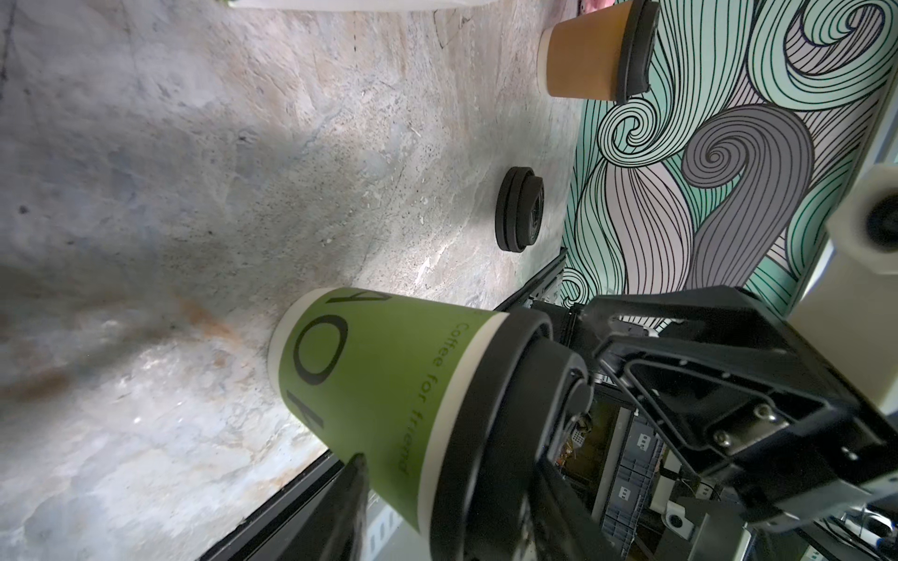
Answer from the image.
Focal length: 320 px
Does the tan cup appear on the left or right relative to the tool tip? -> Right
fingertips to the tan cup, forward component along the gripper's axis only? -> About 12.6 in
